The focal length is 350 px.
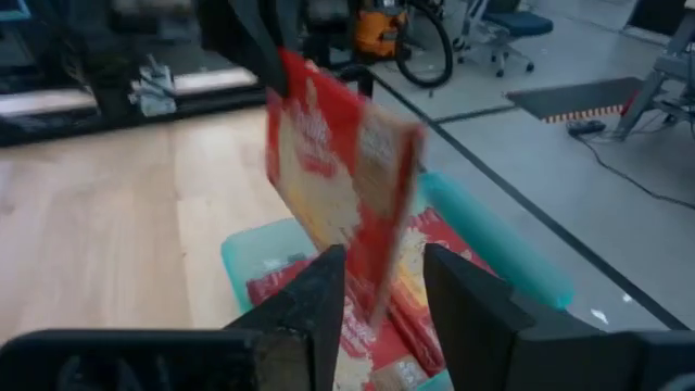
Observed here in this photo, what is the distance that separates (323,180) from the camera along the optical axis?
0.611 ft

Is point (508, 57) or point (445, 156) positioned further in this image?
point (508, 57)

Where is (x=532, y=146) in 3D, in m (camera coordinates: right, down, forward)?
(1.138, -0.316, 2.168)

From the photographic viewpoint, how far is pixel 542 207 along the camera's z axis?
1732 millimetres

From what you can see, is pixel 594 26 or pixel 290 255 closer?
pixel 290 255

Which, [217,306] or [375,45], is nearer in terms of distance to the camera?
[217,306]

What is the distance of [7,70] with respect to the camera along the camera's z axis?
6.644ft

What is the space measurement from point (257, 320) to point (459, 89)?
2961mm

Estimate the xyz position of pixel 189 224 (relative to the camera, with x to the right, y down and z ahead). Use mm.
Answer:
(-186, 32, 405)

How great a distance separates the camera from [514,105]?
2.58 m

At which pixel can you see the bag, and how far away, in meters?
(338, 185), 0.173 meters

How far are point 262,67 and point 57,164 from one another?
428mm

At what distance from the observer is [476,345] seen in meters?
0.07

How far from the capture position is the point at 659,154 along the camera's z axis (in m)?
2.15

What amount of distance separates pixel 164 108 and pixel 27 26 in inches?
88.12

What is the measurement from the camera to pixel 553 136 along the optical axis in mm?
2260

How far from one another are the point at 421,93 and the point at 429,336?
8.443ft

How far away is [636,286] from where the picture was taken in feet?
4.58
